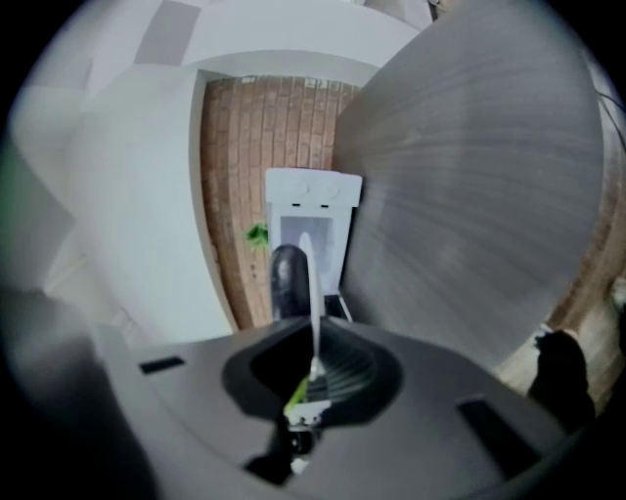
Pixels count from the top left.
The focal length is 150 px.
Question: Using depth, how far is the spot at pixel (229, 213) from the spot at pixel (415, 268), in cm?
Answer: 84.7 cm

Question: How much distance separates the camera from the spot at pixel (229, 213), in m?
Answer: 0.731 m

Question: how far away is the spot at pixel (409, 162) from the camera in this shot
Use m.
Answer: 0.213 m

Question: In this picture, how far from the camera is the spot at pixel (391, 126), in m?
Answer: 0.241 m

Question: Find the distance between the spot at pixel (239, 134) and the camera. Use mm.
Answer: 569 mm

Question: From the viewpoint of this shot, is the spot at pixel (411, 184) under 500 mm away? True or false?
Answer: true

